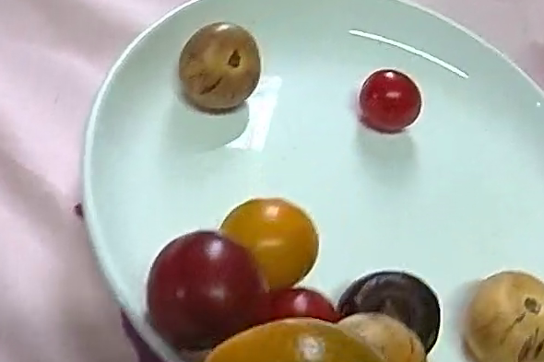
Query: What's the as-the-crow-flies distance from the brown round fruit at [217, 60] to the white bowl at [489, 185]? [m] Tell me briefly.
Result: Around 0.156 m, point to point.
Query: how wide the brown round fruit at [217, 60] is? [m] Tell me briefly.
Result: 0.039 m or so.
